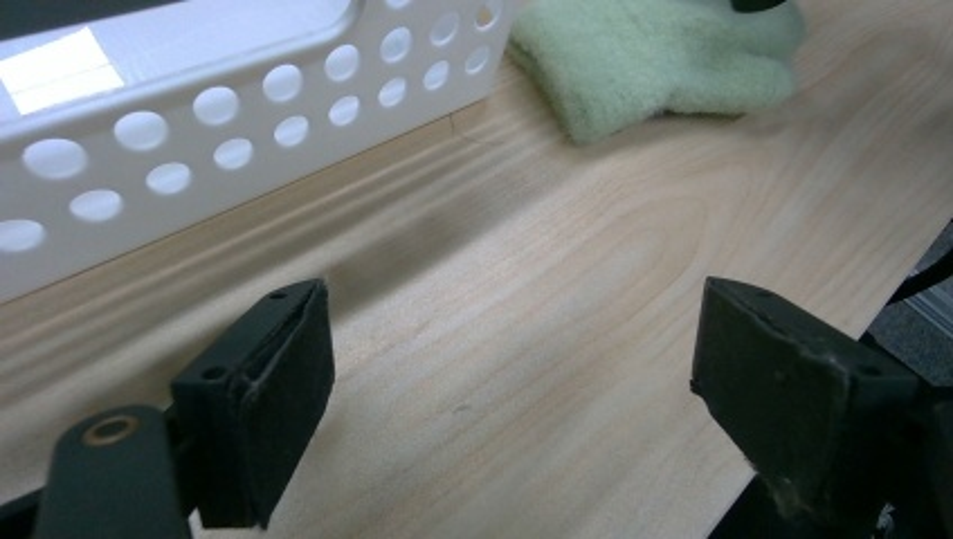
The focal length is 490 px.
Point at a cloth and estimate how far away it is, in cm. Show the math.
Position in the image: (652, 57)
Opposite edges: (527, 71), (792, 71)
Size in the image = 792 - 527 = 265 px
True size ~ 10.3 cm
Depth = focal length * true size / size in the image = 490 * 10.3 / 265 = 19.0 cm
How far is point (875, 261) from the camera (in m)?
0.166
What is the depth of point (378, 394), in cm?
11.6
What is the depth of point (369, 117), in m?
0.136
